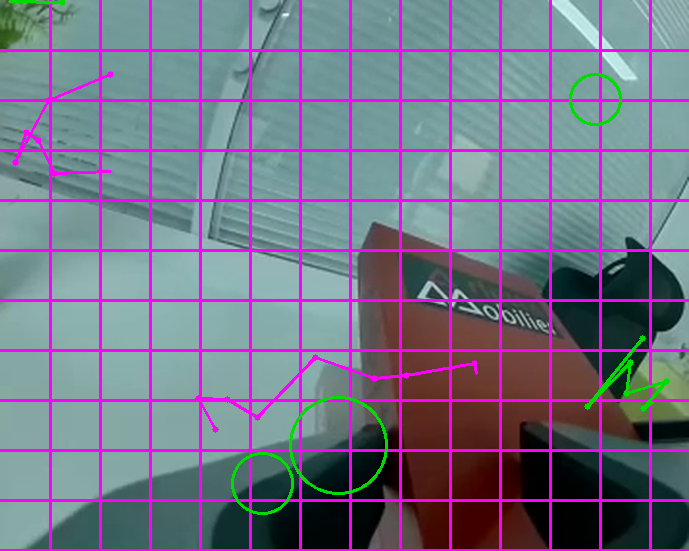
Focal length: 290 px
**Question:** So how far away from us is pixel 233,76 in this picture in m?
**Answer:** 0.404

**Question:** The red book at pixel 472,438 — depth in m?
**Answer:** 0.089

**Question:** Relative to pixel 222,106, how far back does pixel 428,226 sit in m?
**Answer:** 0.116

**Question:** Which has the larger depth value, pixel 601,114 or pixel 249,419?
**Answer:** pixel 601,114

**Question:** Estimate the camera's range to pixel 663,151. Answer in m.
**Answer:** 0.426

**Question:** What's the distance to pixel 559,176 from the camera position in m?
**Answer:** 0.487

